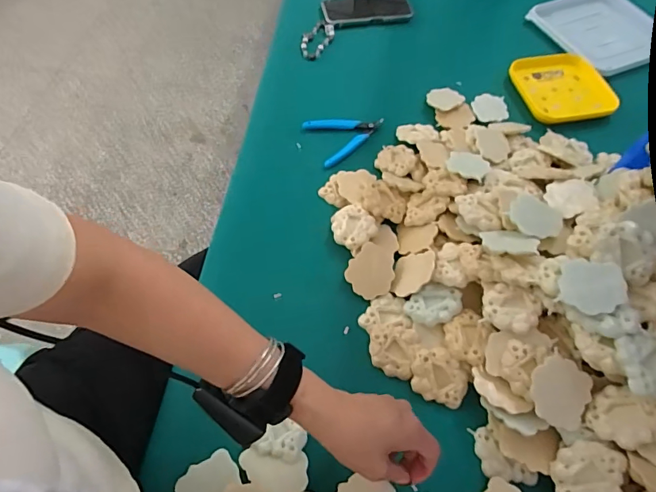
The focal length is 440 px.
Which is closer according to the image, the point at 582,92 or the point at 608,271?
the point at 608,271

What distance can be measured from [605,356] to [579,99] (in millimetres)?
494

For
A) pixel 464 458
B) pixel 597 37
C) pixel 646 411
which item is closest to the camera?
pixel 646 411

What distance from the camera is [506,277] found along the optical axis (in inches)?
18.40

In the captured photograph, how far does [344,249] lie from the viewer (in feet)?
1.84

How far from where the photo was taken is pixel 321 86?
73.1 cm

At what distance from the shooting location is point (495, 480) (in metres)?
0.43

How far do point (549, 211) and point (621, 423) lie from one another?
0.767ft

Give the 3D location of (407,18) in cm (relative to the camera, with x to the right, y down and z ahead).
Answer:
(15.0, -42.6, 81.7)

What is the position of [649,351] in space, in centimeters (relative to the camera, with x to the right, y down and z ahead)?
(29.2, 9.6, 39.5)

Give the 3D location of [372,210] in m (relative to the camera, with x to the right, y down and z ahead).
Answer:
(0.058, -0.047, 0.574)

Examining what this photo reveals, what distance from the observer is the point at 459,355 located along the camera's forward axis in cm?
47.2

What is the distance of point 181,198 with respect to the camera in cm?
150.0

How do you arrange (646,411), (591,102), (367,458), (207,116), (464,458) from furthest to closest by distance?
1. (207,116)
2. (591,102)
3. (464,458)
4. (646,411)
5. (367,458)

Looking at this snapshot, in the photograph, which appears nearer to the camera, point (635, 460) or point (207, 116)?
point (635, 460)

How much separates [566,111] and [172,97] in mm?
1508

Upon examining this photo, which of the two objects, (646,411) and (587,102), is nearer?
(646,411)

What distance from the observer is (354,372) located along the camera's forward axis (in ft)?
1.62

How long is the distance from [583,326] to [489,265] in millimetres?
109

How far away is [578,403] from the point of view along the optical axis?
41.9 centimetres

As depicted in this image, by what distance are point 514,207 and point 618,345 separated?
0.18 m

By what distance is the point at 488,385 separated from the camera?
1.477 ft

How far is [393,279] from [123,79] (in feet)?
5.67
